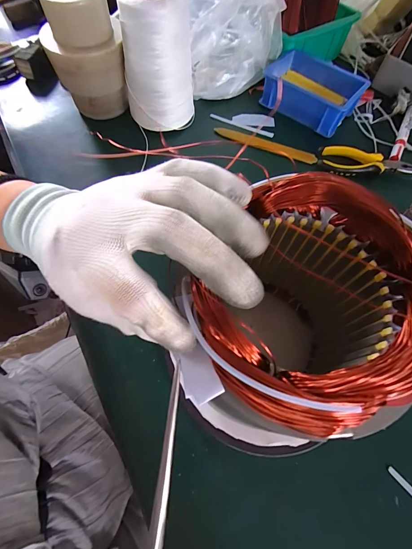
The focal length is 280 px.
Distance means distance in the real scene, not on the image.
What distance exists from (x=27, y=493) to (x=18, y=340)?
1.396 ft

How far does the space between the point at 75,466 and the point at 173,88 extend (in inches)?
20.05

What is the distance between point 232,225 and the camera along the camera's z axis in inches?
5.63

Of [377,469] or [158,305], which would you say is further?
[377,469]

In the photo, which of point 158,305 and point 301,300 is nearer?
point 158,305

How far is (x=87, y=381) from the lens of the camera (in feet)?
1.486

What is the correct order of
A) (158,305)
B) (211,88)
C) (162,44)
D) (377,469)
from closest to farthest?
1. (158,305)
2. (377,469)
3. (162,44)
4. (211,88)

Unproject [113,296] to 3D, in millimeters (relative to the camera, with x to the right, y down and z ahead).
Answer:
(-42, 9, 126)

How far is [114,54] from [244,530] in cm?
54.6

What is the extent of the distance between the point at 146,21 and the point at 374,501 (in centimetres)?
53.9

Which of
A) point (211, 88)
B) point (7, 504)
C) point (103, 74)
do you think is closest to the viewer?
point (7, 504)

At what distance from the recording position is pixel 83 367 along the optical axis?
461mm

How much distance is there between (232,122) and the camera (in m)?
0.469

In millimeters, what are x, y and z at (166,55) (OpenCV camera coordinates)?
(-52, -287, 348)

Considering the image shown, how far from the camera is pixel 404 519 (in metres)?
0.249

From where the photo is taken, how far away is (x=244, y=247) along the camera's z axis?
14.6 centimetres

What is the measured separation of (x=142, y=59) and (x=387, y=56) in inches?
16.69

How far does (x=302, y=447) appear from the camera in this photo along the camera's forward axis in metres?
0.258

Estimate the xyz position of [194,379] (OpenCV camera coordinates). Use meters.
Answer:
(-0.006, 0.052, 0.148)

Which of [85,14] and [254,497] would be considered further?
[85,14]

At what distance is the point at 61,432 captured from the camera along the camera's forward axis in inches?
14.44

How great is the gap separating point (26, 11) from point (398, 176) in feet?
2.732

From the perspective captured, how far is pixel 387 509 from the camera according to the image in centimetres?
25.2
